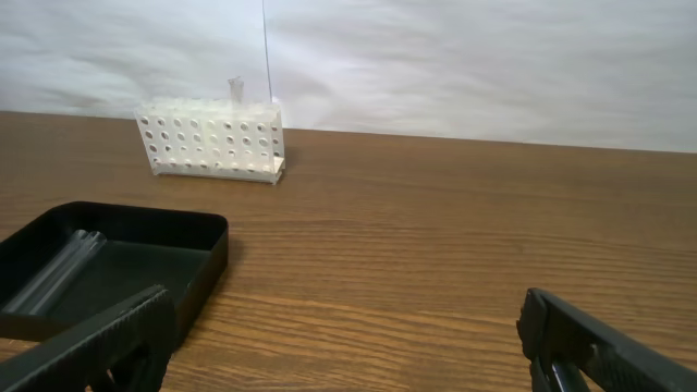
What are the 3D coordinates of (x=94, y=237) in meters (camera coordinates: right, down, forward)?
(-0.258, 0.039, 0.362)

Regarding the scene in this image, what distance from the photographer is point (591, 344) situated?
2.80 inches

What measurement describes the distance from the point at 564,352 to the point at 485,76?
0.560m

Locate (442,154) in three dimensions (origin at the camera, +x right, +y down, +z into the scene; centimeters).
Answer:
(15.3, -7.2, 56.8)

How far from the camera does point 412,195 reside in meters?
0.464

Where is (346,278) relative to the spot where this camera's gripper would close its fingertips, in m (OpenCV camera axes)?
(0.000, 0.044, 0.239)

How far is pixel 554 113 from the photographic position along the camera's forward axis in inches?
22.77

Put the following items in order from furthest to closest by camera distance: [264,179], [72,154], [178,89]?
[178,89] > [72,154] > [264,179]

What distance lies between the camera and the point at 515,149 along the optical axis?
1.914 ft

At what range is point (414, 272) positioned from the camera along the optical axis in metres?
0.345

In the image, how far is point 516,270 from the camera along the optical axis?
1.148 feet

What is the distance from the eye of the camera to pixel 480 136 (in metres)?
0.615

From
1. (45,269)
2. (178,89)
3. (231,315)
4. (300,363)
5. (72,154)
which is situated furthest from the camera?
(178,89)

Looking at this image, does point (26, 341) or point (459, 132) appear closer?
point (26, 341)

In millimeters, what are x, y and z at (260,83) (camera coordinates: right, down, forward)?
(-146, -197, 604)

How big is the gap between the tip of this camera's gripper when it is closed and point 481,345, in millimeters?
224

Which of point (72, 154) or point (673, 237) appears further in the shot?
point (72, 154)

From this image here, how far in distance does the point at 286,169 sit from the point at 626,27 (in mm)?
523

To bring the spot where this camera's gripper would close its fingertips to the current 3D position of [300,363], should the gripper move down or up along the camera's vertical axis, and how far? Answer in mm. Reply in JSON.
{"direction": "down", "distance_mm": 92}

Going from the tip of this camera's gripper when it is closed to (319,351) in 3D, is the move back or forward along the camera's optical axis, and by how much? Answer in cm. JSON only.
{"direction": "forward", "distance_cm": 17.4}

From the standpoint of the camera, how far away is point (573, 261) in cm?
36.0

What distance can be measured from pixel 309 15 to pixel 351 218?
0.331 m

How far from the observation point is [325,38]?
0.556 meters

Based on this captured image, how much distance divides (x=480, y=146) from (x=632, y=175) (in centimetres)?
21.5

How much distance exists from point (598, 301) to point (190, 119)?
480 mm

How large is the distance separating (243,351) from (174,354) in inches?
2.02
